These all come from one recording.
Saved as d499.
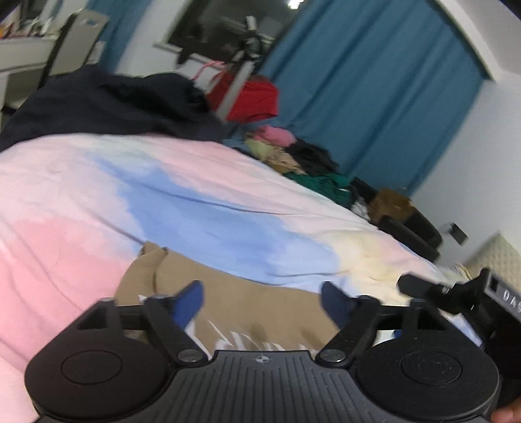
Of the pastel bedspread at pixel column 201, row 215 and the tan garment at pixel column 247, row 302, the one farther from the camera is the pastel bedspread.
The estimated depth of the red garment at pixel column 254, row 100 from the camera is 44.9 inches.
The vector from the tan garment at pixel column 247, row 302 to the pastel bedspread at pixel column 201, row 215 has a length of 5.5 inches.
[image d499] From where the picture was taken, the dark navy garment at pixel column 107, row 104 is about 12.9 inches away.
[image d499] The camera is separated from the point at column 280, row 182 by 23.7 inches.
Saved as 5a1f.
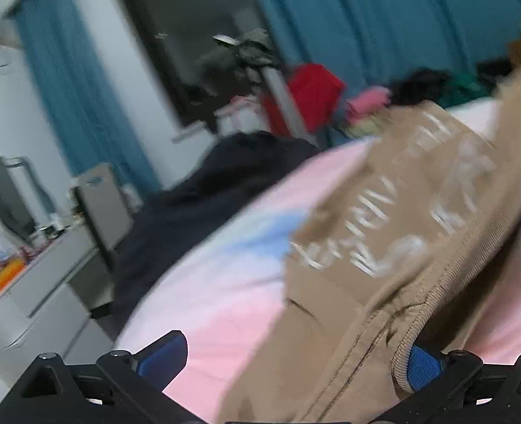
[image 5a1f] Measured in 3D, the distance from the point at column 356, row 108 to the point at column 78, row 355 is 61.6 inches.
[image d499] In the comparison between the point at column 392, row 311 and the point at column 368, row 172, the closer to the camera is the point at column 392, row 311.
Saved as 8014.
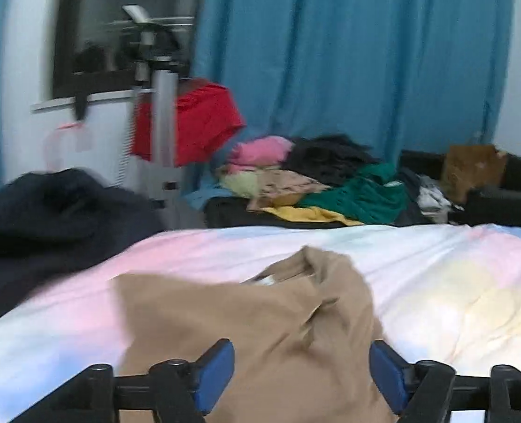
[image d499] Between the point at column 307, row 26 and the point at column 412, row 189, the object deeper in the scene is the point at column 412, row 189.
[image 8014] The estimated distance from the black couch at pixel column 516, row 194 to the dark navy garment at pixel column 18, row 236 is 55.7 inches.
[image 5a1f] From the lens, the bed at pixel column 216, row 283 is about 16.8 inches away.
